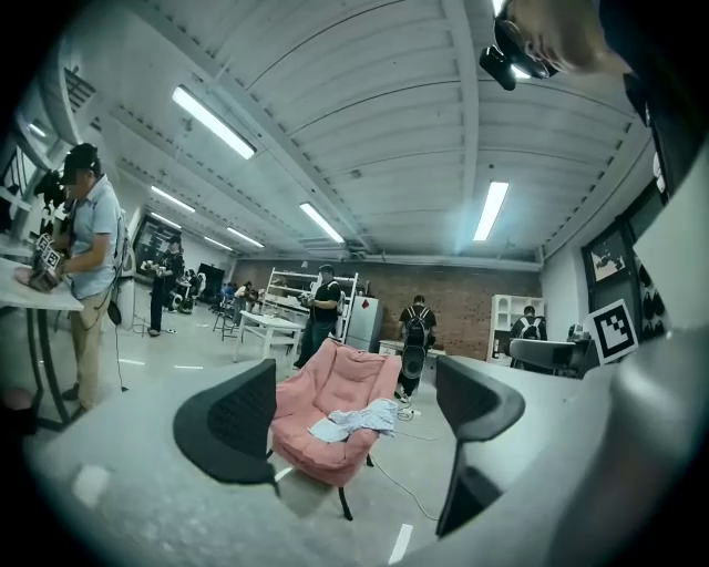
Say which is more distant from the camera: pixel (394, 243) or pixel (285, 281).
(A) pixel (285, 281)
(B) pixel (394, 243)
A
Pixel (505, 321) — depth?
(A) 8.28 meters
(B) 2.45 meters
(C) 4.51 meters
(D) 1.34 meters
B
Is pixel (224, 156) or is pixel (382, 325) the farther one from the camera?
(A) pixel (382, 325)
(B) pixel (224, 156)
A
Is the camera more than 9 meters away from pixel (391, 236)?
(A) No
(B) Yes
A
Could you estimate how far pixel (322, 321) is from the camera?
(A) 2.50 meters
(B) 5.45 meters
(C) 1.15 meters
A
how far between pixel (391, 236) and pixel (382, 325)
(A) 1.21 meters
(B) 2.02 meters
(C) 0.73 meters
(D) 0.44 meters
B
